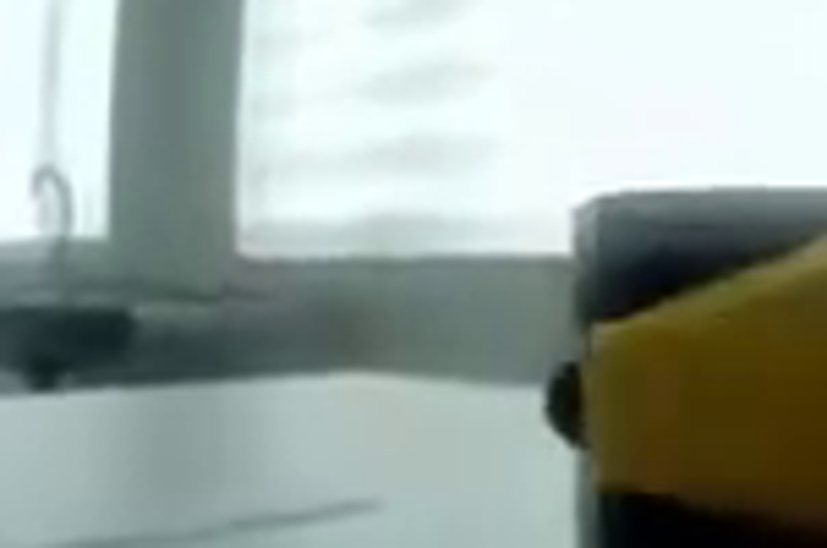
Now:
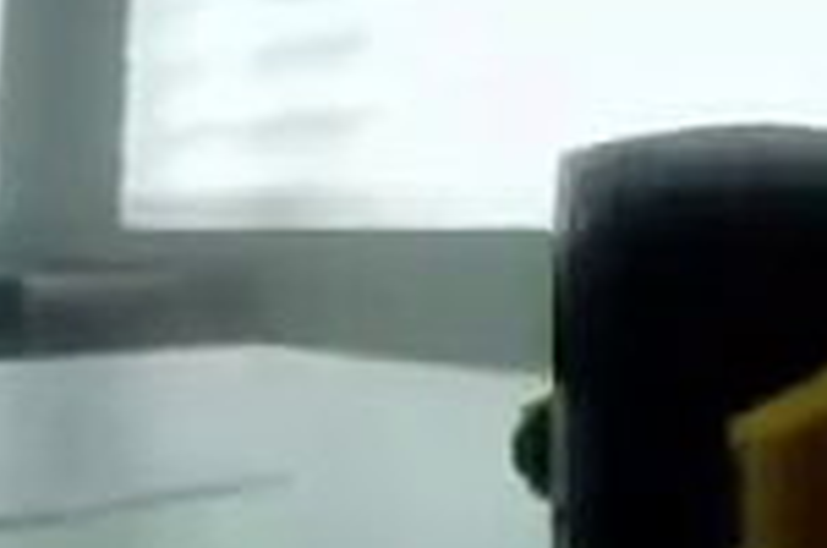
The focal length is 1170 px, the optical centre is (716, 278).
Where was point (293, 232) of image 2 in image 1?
[401, 261]
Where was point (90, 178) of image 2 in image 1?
[204, 208]
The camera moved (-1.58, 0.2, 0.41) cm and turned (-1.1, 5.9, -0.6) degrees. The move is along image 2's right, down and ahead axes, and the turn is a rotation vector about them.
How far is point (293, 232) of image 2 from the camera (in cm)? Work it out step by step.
In image 1: (401, 261)
Lens distortion: too large to triangulate
Estimated depth ≈ 191.2 cm
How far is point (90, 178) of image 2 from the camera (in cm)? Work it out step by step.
In image 1: (204, 208)
Lens distortion: too large to triangulate
Estimated depth ≈ 224.1 cm
